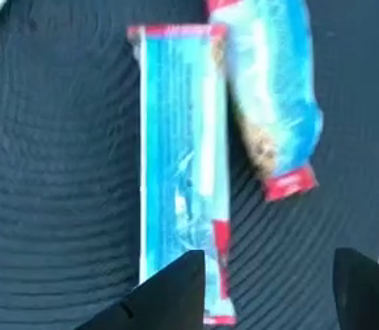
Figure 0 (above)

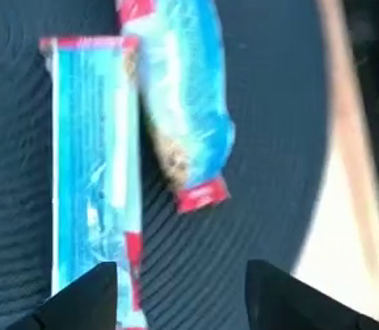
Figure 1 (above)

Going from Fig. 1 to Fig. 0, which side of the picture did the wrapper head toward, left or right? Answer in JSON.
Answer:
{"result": "right"}
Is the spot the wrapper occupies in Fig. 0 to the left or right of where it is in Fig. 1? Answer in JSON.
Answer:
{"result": "right"}
